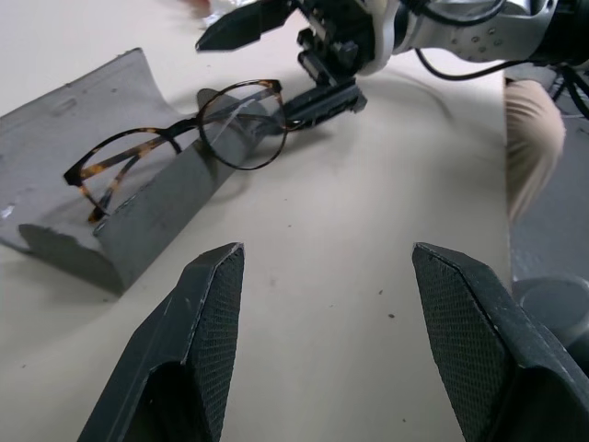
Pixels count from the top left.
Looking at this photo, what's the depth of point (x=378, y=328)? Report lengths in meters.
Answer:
0.170m.
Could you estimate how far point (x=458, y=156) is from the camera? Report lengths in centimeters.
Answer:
27.8cm.
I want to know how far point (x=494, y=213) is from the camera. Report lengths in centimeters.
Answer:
23.7cm.
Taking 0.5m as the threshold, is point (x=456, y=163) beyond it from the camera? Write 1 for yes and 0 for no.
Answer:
0
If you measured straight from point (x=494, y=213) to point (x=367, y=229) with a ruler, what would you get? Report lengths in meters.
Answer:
0.092m.
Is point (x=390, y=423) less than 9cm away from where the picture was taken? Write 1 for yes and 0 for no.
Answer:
0
